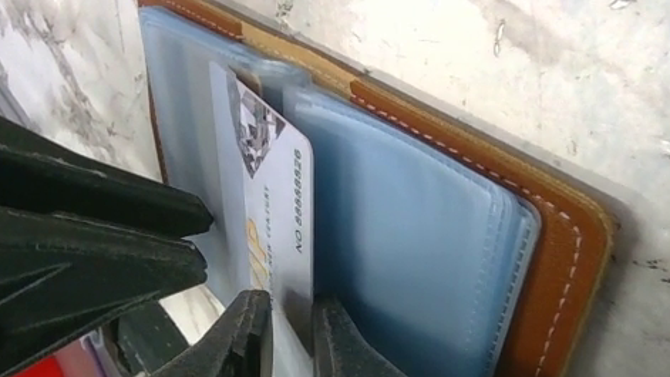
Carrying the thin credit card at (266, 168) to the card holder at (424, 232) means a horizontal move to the right in the frame.
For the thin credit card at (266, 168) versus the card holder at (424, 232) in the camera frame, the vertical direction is up.
